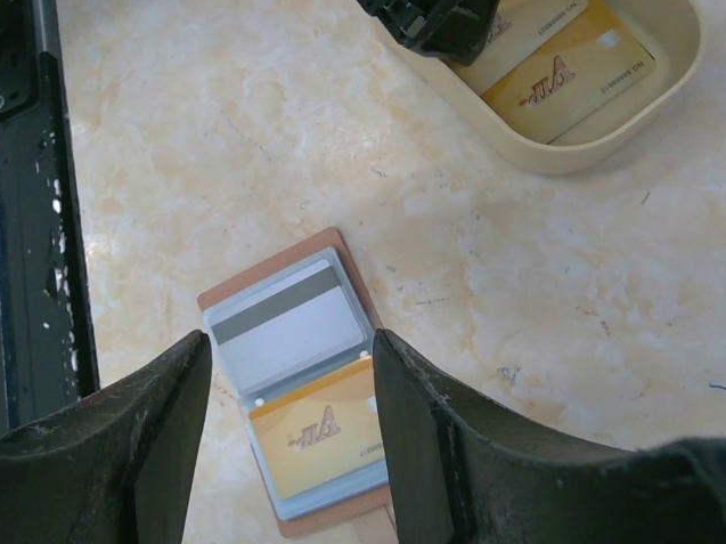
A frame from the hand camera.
Which way, right or left in the camera view, would the yellow-orange VIP card at <316, 427> need to slide to close the horizontal gap with the yellow card at <590, 62>?
[a] right
[b] left
[a]

In a y-up frame laid over the photo, is the y component of the offset vector from the yellow-orange VIP card at <316, 427> toward the yellow card at <590, 62> positive or negative?
[a] positive
[b] negative
[a]

From the camera's viewpoint, would 'go left of the yellow card at <590, 62>' be a good hint for finding the yellow-orange VIP card at <316, 427>?
[a] yes
[b] no
[a]

For a loop over y counting down from height-1 in top-left-origin pixel coordinates, which is reached first, the yellow card at <590, 62> or the yellow-orange VIP card at <316, 427>?
[a] the yellow card
[b] the yellow-orange VIP card
[b]

